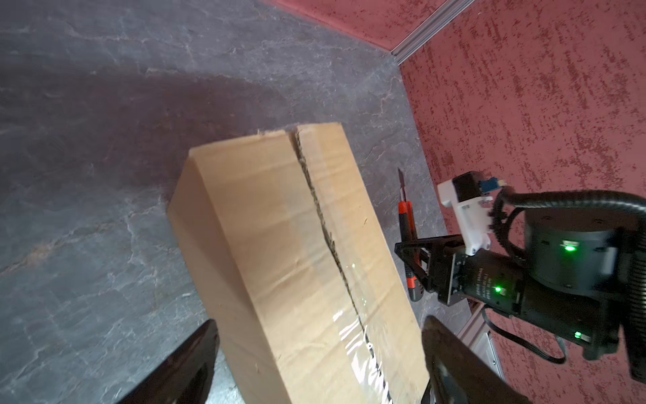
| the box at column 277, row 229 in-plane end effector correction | Left: 0.026 meters / up: 0.006 meters |
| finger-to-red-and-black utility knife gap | 0.287 meters |
